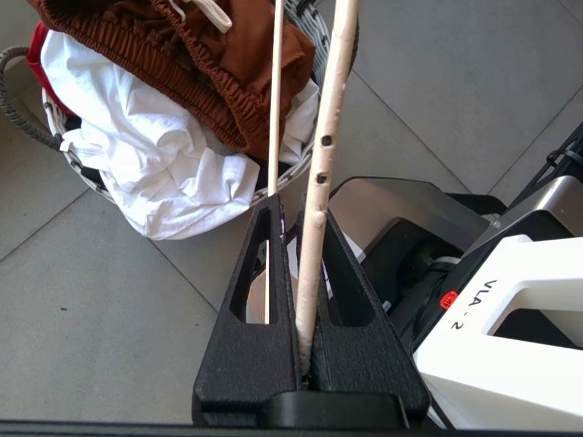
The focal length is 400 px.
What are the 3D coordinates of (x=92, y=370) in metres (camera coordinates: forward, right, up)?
(0.703, -0.376, -0.287)

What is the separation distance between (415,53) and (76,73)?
0.83 meters

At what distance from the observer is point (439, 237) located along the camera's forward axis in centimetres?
64.4

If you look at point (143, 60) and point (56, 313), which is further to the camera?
point (56, 313)

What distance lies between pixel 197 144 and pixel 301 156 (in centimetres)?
13.9

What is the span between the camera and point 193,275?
0.78 m

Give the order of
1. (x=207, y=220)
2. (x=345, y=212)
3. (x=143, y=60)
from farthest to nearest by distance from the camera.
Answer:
1. (x=345, y=212)
2. (x=207, y=220)
3. (x=143, y=60)

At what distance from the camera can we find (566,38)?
1117 mm

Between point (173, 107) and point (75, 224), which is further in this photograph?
point (75, 224)

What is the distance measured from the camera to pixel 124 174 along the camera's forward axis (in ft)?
1.39

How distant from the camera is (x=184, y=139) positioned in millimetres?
422

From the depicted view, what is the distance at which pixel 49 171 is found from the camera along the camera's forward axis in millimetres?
740

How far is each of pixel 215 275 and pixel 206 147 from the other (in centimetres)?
39.2

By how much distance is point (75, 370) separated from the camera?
2.282 ft

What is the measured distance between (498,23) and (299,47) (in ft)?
2.82

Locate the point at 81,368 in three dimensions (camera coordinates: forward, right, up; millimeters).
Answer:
(699, -396, -281)

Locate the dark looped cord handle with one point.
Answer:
(1, 94)

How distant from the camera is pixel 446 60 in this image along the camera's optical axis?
1.01 m
